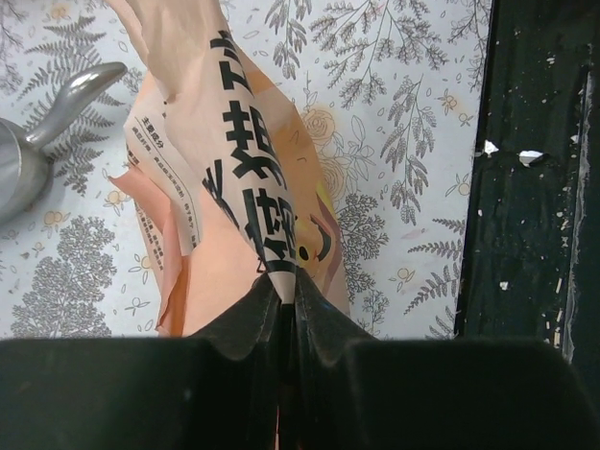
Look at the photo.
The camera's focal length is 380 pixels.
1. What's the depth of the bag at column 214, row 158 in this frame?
Looks like 4.7 in.
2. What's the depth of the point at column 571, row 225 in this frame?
Looks like 10.1 in.
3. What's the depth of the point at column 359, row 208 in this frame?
Looks like 10.8 in.
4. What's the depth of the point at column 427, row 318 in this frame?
Looks like 10.3 in.
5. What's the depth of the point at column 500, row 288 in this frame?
Looks like 10.2 in.
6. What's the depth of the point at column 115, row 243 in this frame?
Looks like 11.6 in.
